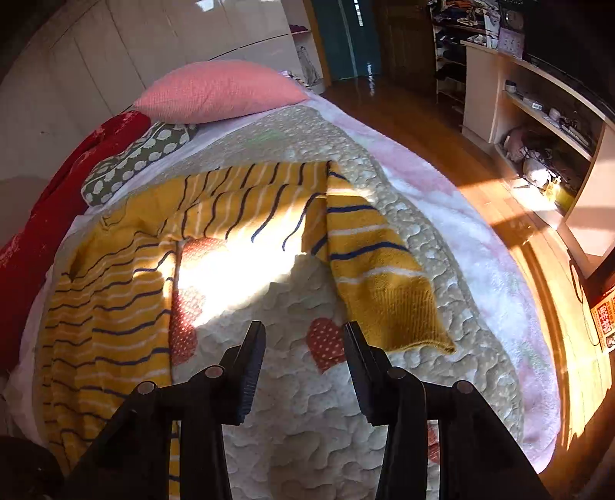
Could you work out the distance between the spot at (373, 374) and the spot at (243, 138)? Report lengths in millimeters.

About 468 mm

Could you work out the distance between the spot at (333, 291) and the spot at (317, 404)? Report lengths in millimeters.

About 96 mm

Could you work out the distance between the spot at (418, 148) and the spot at (484, 330)? Report lengths in millimeters.

About 1295 mm

Depth to the spot at (373, 374), please. Report lengths in millimeters.

About 75 mm

Camera distance of the spot at (418, 148)? Report lengths in millimeters.

About 1110 mm

What's the depth of the spot at (333, 291) in this frame? Report lengths in millimeters.

About 203 mm

If you measured from the camera, would the spot at (484, 330) or the spot at (182, 95) be closer?

The spot at (484, 330)

From this vantage point, how far off is the spot at (317, 404)? Report lengths in millimeters.

About 156 mm

